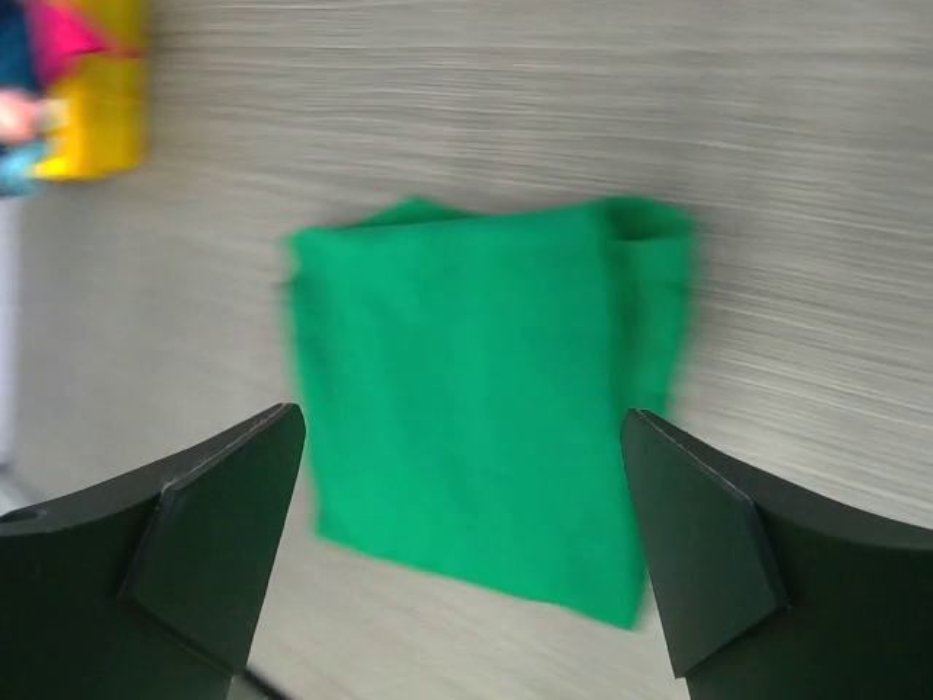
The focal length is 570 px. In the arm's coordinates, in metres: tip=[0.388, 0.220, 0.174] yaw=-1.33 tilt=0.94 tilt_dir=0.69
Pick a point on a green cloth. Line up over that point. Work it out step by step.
Green cloth: at (477, 350)
Going straight down, the gripper lands at: (607, 374)
Error right in the image ≈ -0.069 m
Error up in the image ≈ 0.009 m
Image right, in the arm's axes = (cos(yaw), sin(yaw)) = (cos(-1.33), sin(-1.33)) = (0.238, -0.971)
Image up, in the arm's axes = (-sin(yaw), cos(yaw)) = (0.971, 0.238)
Move = error right × image right + error up × image up = -0.069 × (0.238, -0.971) + 0.009 × (0.971, 0.238) = (-0.008, 0.069) m
New position = tip + move = (0.388, 0.220) + (-0.008, 0.069) = (0.380, 0.289) m
Distance to move = √((-0.008)² + 0.069²) = 0.069 m
Lined up to begin with (within 0.02 m)? 0.069 ≥ 0.02, so no
